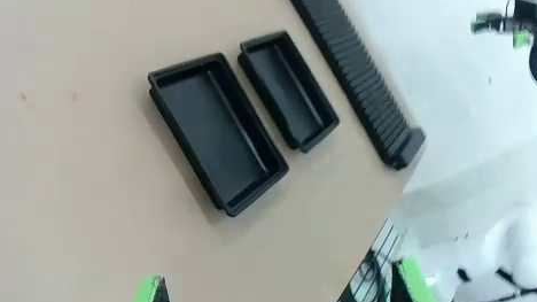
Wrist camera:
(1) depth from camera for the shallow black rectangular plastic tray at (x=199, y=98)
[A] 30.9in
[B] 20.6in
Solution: [B]
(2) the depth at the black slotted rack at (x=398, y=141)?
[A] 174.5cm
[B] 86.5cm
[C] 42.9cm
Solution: [B]
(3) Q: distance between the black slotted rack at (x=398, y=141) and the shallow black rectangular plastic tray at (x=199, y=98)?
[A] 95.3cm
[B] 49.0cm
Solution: [B]
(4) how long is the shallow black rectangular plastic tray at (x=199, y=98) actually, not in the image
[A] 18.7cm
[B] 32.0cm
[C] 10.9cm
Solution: [A]
